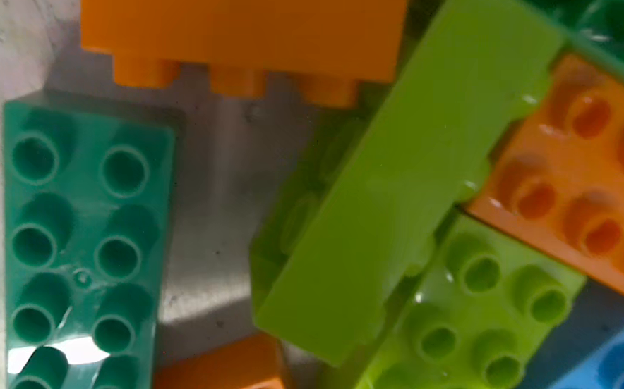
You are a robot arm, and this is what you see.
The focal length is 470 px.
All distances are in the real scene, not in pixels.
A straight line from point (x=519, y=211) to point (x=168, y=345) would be 87 mm long.
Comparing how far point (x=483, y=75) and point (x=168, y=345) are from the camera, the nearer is point (x=483, y=75).
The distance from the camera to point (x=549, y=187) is 98 mm.
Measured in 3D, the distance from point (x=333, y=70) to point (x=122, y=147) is 39 mm.
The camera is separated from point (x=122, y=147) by 82 mm.
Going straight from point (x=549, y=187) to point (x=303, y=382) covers 73 mm.
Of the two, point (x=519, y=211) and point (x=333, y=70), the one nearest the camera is point (x=333, y=70).
